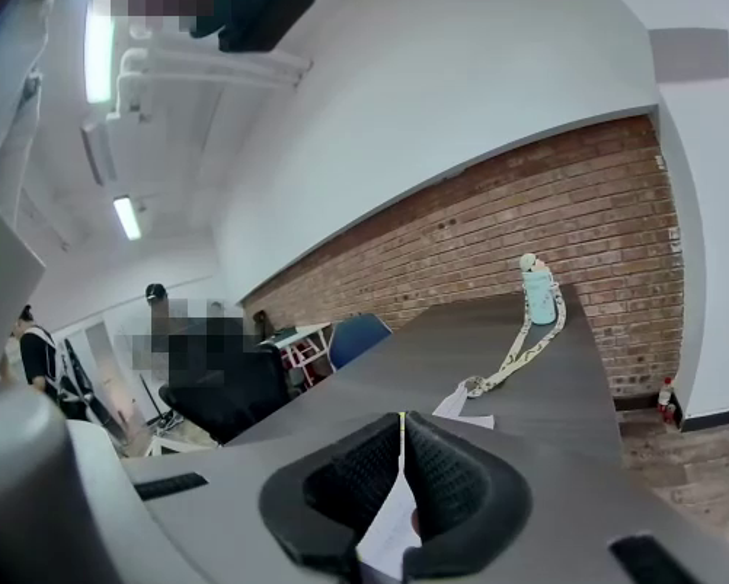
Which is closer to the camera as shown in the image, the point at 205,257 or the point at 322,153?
the point at 322,153

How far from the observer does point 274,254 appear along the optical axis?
2903 mm

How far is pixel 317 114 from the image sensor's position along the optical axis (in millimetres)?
1729

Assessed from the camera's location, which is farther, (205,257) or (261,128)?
(205,257)

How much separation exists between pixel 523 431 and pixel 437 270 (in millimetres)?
1322

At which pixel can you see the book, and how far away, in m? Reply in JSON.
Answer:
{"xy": [463, 405], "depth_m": 0.449}

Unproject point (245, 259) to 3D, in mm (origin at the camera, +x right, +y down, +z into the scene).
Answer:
(-2150, -583, 3777)

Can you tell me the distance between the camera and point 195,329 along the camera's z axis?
2.889 feet

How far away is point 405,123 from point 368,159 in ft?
1.231

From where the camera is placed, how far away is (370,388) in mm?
712

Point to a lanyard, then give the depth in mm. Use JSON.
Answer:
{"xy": [511, 360], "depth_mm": 527}

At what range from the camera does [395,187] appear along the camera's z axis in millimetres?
1425

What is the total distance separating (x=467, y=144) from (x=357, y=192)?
35.29 inches

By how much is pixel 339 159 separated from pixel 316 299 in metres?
1.667

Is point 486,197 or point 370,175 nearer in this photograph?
point 486,197

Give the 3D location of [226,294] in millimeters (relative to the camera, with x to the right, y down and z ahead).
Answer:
(-3521, 42, 5233)

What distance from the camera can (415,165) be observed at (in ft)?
4.190

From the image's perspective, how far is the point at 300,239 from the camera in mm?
2382

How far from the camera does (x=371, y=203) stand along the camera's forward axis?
1599mm
